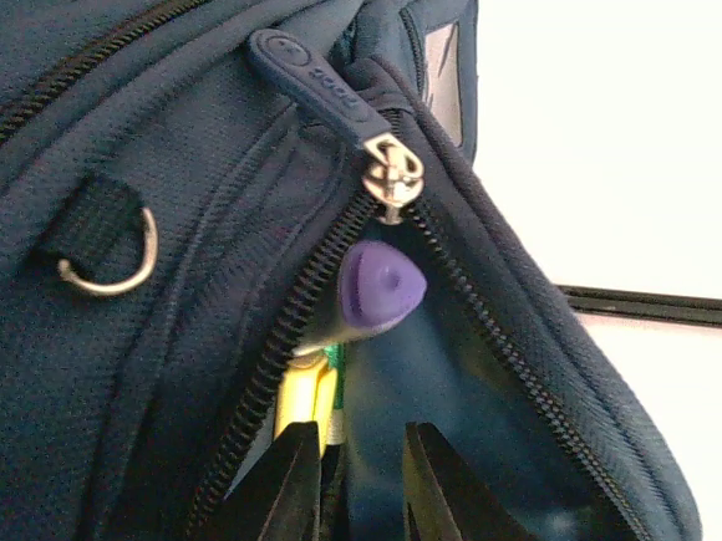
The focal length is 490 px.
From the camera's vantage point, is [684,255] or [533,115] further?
[684,255]

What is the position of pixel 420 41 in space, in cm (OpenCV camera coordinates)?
(2.5, -9.5, 20.4)

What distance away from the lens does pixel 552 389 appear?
3.01 inches

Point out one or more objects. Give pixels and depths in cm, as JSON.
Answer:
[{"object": "purple-capped pen", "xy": [382, 287], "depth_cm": 8.7}]

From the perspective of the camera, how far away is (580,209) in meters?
0.604

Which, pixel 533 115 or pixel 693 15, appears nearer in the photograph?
pixel 693 15

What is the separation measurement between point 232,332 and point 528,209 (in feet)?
2.049

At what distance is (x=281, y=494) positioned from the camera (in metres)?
0.064

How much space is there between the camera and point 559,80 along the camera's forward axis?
0.476 metres

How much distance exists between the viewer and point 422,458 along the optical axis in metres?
0.075

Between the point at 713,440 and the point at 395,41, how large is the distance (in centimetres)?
64.8

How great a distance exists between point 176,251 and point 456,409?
0.109 meters

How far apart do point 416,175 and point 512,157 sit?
53.4cm

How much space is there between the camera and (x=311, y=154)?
3.44 inches

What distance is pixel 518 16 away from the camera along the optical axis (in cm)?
44.1

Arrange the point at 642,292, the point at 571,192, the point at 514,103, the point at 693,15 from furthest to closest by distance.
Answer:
the point at 642,292 → the point at 571,192 → the point at 514,103 → the point at 693,15

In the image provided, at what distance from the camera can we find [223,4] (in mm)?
92

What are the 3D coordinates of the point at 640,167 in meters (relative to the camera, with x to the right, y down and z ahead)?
(0.301, -0.111, 0.524)
